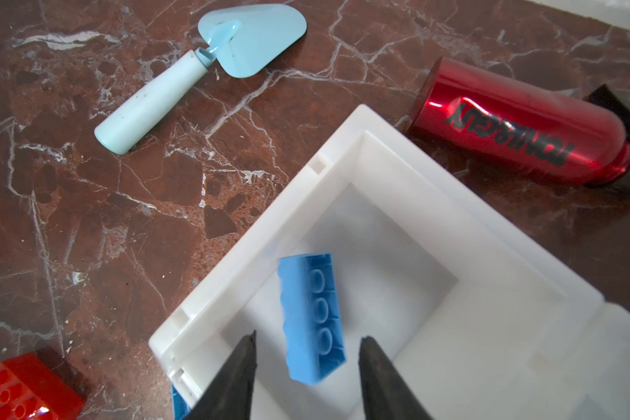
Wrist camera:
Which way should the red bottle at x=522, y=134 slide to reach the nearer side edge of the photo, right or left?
right

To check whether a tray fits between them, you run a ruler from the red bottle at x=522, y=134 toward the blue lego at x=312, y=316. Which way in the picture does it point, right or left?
left

